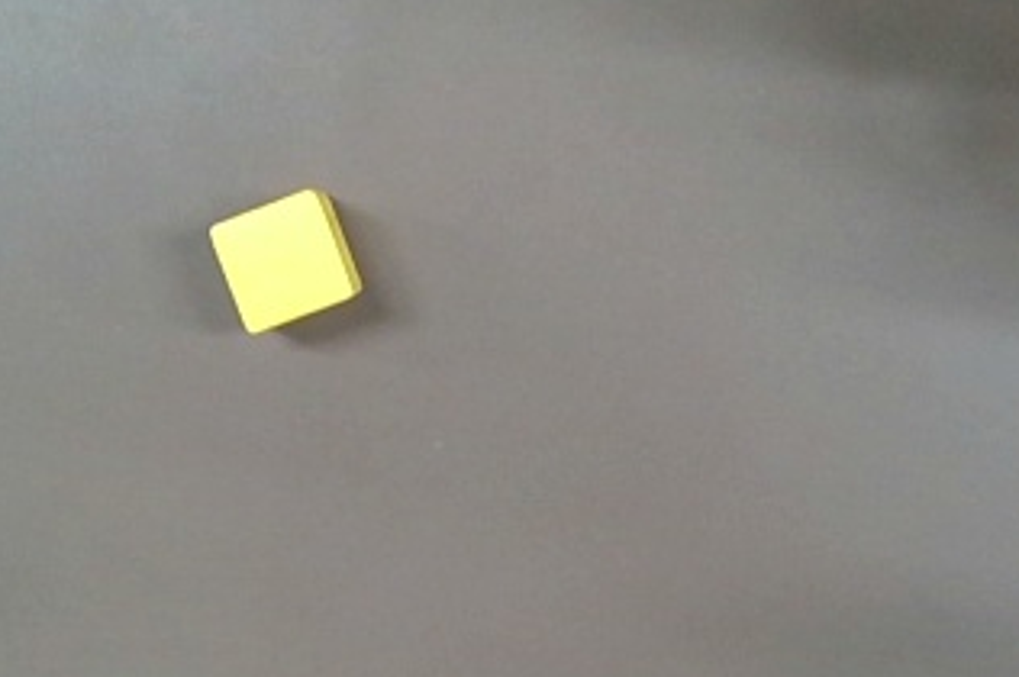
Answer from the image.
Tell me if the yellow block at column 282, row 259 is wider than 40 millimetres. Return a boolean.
True
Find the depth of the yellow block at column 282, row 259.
It's 0.532 metres away.
